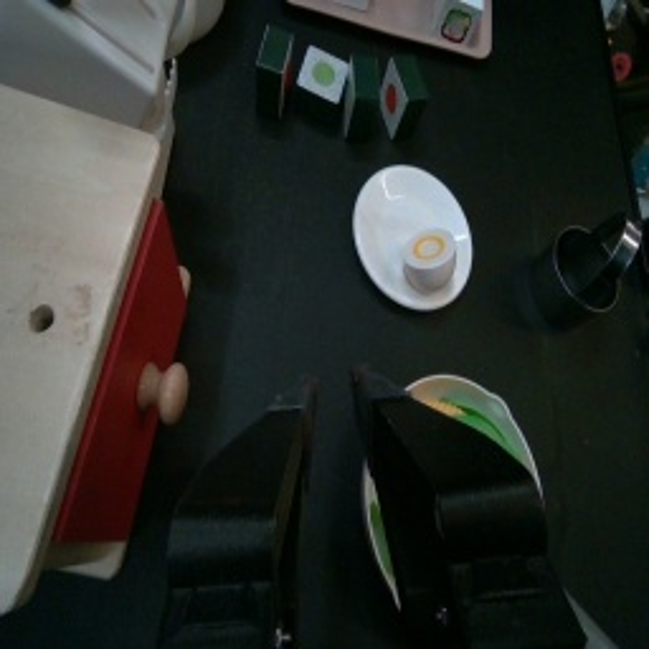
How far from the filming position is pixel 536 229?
0.361 meters

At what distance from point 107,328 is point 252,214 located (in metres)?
0.171

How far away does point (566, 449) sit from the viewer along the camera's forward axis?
0.307 meters

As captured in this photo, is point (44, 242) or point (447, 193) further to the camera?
point (447, 193)

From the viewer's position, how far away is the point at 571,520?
0.293 metres

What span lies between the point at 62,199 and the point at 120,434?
0.085 m

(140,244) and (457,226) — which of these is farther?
(457,226)

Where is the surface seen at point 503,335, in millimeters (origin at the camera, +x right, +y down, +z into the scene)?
(145, 5, 325)

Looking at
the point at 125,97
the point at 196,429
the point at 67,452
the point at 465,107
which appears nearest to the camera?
the point at 67,452

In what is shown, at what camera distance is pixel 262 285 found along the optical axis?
304 millimetres

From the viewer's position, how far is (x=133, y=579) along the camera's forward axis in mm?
242

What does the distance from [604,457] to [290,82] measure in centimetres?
35.5

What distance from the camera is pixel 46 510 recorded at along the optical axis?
141 millimetres

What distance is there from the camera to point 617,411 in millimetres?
324

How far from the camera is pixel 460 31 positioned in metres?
0.399

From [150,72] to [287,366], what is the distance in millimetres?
161

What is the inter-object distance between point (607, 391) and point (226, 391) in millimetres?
307

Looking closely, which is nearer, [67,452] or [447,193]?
[67,452]

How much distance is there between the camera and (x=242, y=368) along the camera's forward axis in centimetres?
28.5

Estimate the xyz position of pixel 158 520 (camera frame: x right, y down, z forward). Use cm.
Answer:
(-10.7, 9.3, 25.2)

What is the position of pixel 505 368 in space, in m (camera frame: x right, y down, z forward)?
(0.144, 0.025, 0.317)

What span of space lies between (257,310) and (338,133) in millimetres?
147

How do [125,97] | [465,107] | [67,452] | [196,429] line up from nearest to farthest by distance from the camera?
[67,452] < [125,97] < [196,429] < [465,107]
